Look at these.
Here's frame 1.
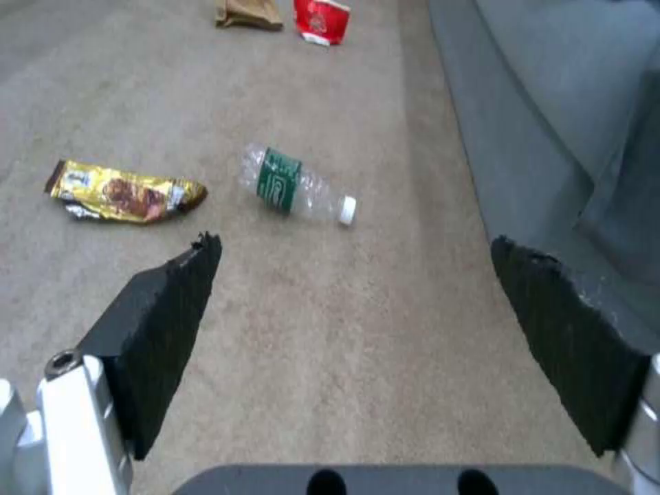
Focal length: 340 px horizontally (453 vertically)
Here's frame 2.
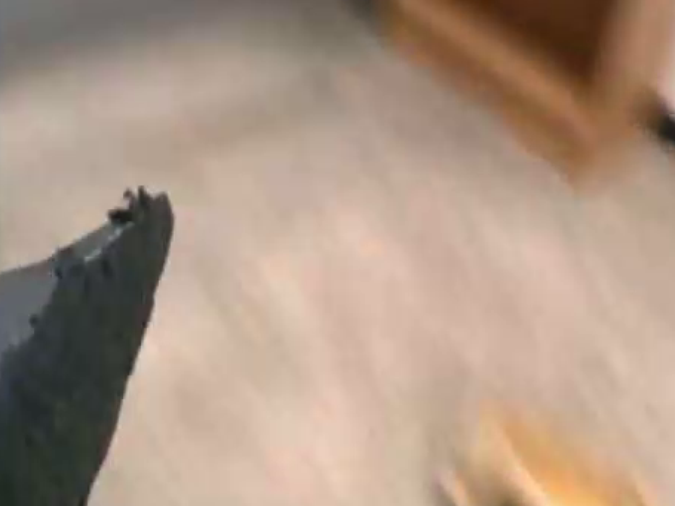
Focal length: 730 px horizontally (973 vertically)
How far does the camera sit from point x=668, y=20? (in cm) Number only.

106.8

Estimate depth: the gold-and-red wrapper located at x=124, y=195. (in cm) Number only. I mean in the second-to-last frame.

48.3

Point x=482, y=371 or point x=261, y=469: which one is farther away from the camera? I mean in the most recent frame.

point x=482, y=371

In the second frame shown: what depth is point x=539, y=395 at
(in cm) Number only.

67.2

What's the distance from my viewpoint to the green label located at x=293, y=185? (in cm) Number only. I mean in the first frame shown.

48.4

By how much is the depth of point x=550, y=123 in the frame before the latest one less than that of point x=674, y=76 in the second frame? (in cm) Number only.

81.0

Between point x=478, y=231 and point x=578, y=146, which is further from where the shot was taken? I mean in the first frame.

point x=478, y=231

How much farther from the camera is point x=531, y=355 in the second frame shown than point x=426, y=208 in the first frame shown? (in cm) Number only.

13.1

